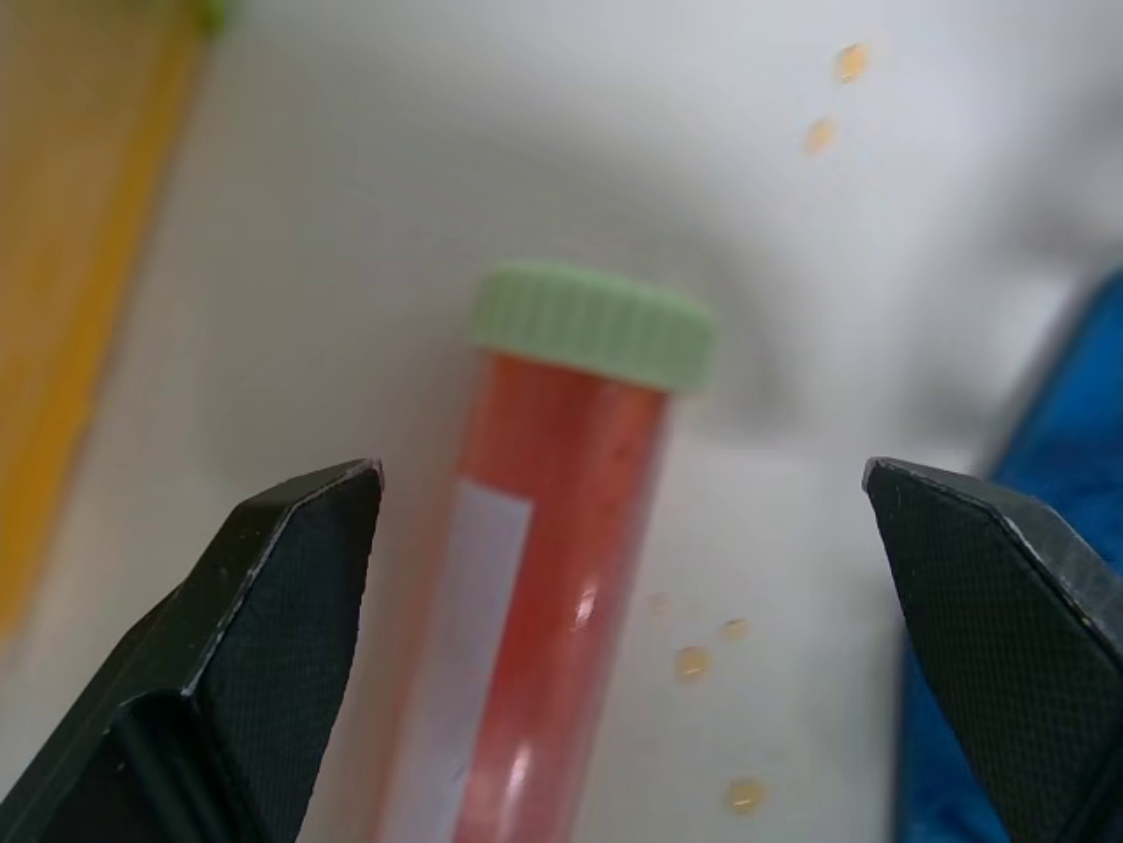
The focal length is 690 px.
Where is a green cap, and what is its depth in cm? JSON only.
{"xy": [558, 315], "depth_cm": 9.5}
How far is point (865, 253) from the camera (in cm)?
12.4
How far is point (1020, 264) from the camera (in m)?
0.128
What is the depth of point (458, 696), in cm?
10.0
